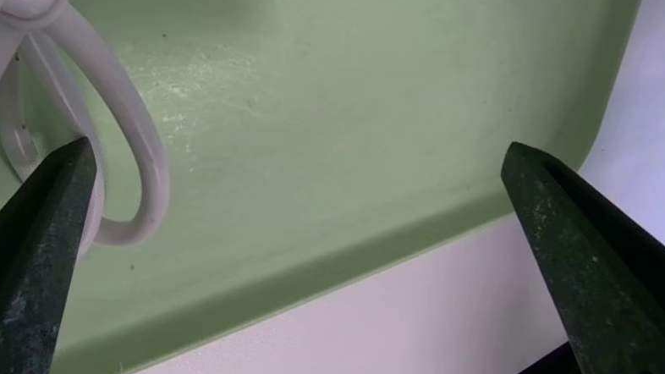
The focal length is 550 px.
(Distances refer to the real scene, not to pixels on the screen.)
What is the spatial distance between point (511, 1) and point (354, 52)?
0.263 ft

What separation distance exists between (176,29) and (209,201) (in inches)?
2.17

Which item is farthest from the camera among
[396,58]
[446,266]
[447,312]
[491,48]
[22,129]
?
[447,312]

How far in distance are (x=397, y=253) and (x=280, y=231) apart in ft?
0.200

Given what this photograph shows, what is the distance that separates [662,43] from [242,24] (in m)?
0.275

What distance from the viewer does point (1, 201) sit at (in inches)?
4.87

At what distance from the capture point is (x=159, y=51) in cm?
13.7

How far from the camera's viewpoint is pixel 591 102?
290mm

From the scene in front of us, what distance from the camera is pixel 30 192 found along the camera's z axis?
91 mm

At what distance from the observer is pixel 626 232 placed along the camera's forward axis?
0.320 feet

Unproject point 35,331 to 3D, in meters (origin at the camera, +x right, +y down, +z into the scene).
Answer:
(-0.047, 0.023, 0.081)

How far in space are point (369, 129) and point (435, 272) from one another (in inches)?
4.17

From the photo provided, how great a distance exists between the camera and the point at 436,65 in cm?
21.2

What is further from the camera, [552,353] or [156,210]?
[552,353]

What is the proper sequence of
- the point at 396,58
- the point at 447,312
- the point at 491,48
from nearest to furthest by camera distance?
1. the point at 396,58
2. the point at 491,48
3. the point at 447,312

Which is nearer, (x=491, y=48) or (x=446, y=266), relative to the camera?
(x=491, y=48)

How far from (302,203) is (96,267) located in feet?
0.246

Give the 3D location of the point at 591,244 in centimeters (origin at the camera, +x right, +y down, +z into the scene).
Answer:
(4.1, 0.9, 9.5)

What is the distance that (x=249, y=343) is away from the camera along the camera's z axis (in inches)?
8.35

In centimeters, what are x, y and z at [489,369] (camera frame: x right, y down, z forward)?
(10.1, 12.0, 38.0)

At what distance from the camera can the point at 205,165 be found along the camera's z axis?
0.529 feet

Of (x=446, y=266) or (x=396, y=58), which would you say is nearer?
(x=396, y=58)

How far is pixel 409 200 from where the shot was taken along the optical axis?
0.775 ft
